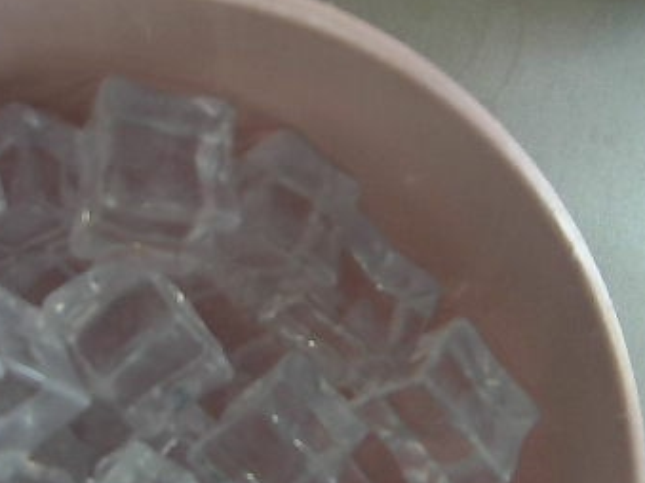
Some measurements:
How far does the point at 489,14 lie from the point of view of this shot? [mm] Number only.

265

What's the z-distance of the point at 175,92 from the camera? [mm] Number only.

134

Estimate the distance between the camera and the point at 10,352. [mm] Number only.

137

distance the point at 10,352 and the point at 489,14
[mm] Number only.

183

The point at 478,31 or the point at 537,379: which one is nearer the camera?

point at 537,379

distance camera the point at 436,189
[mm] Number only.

142

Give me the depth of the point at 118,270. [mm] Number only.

144

